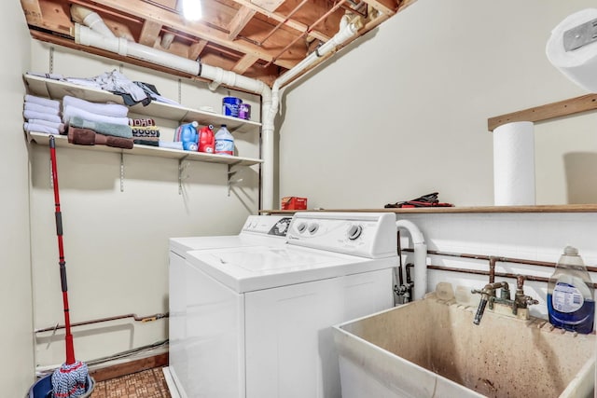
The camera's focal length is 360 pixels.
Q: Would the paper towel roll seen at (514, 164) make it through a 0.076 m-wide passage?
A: No.
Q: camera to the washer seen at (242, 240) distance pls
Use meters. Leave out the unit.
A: 2.20
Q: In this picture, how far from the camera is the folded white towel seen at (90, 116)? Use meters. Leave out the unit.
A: 2.02
